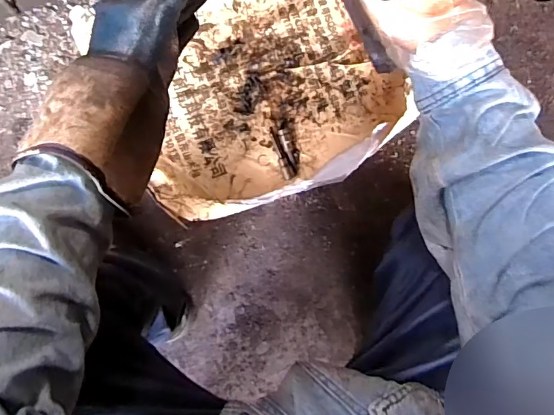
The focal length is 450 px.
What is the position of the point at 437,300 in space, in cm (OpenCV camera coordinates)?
(13.8, 7.8, 40.0)

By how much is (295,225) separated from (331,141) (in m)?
0.164

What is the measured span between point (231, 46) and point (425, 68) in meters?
0.555

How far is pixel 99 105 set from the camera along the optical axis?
0.939 ft

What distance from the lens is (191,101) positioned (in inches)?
31.04

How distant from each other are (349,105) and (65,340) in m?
0.618

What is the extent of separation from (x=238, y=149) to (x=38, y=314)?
1.794ft

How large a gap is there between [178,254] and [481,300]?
0.582 meters

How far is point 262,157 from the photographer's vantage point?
80.0cm

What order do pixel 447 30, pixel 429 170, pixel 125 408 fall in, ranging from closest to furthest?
pixel 447 30, pixel 429 170, pixel 125 408

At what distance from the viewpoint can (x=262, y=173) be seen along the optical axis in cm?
79.7

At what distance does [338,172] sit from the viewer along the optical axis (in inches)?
30.46

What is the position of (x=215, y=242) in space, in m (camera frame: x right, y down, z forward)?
(-0.108, 0.057, 0.810)

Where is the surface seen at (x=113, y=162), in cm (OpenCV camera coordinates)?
(-11.1, -3.3, 30.5)

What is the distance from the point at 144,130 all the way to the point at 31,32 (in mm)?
624

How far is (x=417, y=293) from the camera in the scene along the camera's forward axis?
1.394 ft

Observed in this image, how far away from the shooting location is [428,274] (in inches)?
16.39

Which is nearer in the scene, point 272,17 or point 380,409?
point 380,409

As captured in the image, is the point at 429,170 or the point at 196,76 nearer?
the point at 429,170

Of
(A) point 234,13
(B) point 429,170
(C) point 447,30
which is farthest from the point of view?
(A) point 234,13

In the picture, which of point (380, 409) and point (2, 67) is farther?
point (2, 67)

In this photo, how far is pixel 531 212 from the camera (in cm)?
29.8

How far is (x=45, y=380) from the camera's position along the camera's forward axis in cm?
30.6
